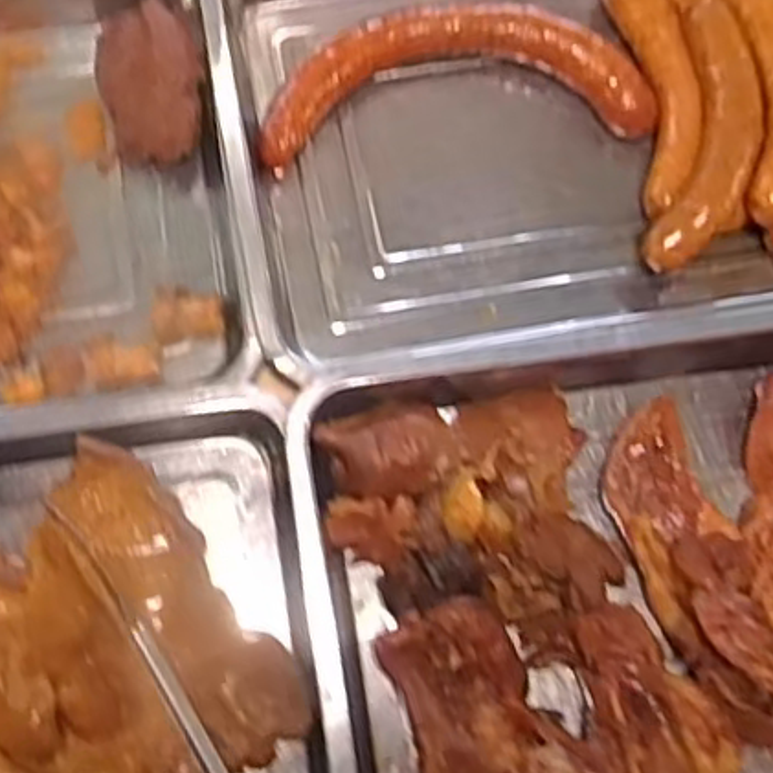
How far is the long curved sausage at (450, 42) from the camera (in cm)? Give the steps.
Opposite edges: (258, 133), (656, 96)
Real size: about 24.3 cm
Size in the image = sqrt((656 - 258)^2 + (133 - 96)^2) = 400 px
Focal length: about 1040 px
Depth = focal length * real size / size in the image = 1040 * 24.3 / 400 = 63.2 cm
